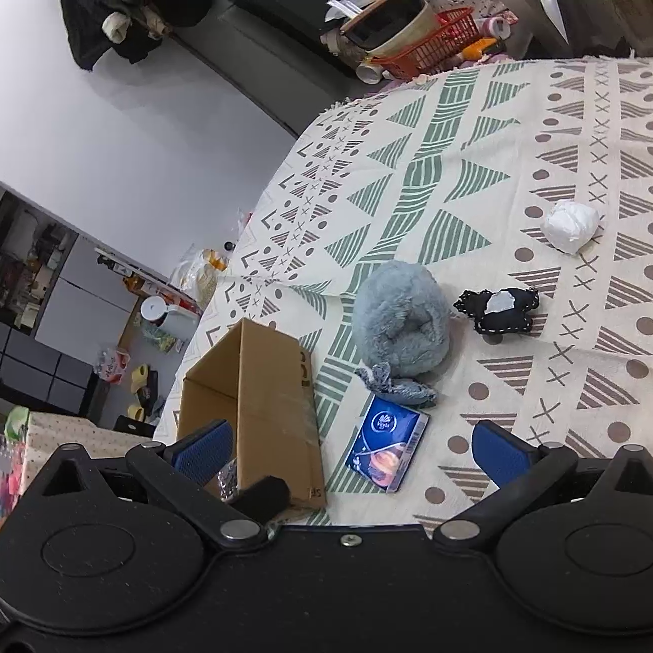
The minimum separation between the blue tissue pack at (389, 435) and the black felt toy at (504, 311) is 3 inches.
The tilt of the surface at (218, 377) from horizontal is 81°.
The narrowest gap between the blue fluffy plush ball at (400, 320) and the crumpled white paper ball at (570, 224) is 4 inches.
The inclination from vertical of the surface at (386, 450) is 82°.
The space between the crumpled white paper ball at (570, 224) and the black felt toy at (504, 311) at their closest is 2 inches.
